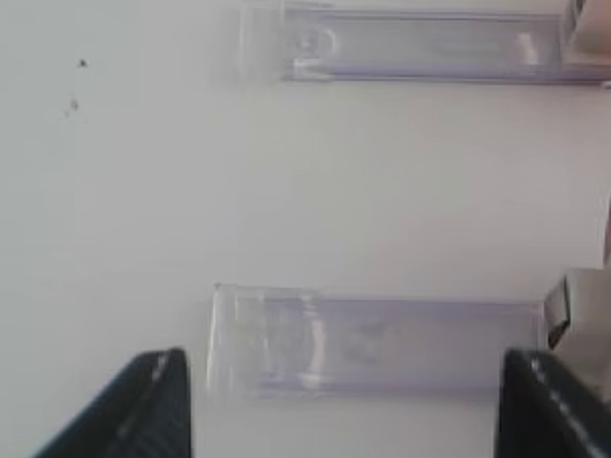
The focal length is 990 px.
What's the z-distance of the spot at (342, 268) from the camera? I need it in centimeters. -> 34.2 centimeters.
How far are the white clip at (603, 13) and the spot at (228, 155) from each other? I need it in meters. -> 0.145 meters.
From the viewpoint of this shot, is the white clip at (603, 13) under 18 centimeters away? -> No.
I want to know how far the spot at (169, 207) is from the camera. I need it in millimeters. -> 355 millimeters.
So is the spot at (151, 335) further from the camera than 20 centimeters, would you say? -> Yes.
